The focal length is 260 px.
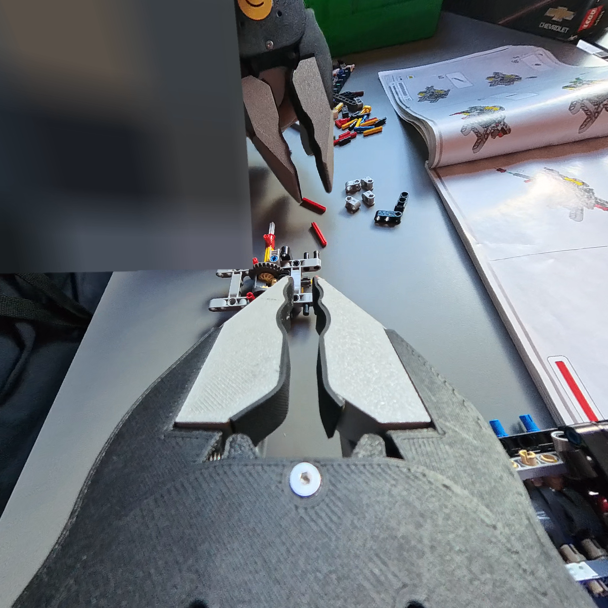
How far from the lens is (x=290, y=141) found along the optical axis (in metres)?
0.341

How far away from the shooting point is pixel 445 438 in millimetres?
61

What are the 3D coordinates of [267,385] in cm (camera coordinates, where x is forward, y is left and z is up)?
(7.3, 1.1, -2.3)

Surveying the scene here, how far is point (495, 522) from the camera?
44mm

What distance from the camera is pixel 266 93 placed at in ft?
0.679

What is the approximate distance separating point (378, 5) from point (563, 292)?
53.2cm

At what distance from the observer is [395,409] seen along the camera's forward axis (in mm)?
67

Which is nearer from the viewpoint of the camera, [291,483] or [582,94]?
[291,483]

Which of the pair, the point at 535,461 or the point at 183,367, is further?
the point at 535,461

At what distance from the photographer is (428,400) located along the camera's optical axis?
7.0 cm

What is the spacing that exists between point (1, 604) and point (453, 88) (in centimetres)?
59.8

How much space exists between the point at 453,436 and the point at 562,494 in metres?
0.088

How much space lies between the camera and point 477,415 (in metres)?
0.066

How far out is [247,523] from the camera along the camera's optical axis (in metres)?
0.044

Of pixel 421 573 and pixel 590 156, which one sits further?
pixel 590 156

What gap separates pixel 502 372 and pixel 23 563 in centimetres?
29.5

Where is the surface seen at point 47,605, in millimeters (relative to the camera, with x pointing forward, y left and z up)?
(38, 39, -45)
